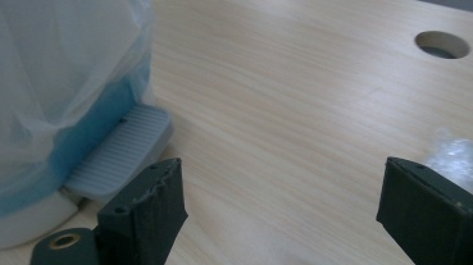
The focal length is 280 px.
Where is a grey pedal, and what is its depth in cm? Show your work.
Pixel: (116, 156)
Edges: (86, 196), (164, 112)
Apparent size = √((164 − 86)² + (196 − 112)²) = 115 px
Physical size ≈ 6.8 cm
Depth = focal length × physical size / apparent size = 280 × 6.8 / 115 = 16.6 cm
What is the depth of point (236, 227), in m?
0.16
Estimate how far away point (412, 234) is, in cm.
8.1
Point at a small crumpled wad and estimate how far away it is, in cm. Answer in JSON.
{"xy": [454, 156], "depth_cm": 16.5}
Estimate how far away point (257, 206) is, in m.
0.17
